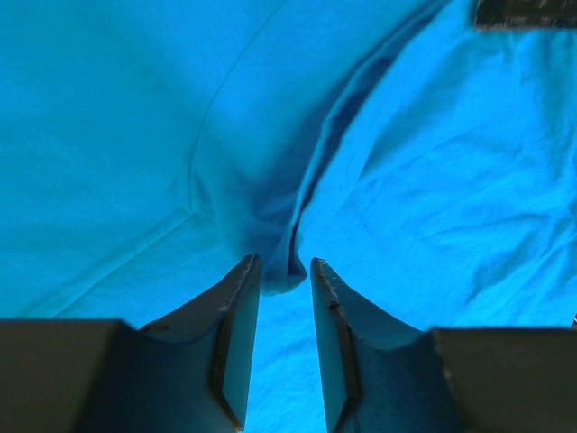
depth of the spot at pixel (449,16): 162 millimeters
camera range to the spot at pixel (232,92): 153 millimeters
the turquoise t-shirt at (270,225) z distance from camera: 170 millimeters
the spot at pixel (519,269) depth value: 244 millimeters
greater camera distance (the spot at pixel (360,197), the spot at pixel (225,376)): The spot at pixel (360,197)
sensor-to-spot at pixel (130,228) distance: 163 millimeters
the spot at pixel (187,18) to the spot at pixel (360,197) straight line: 117 millimeters
the spot at pixel (187,18) camera distance: 141 millimeters
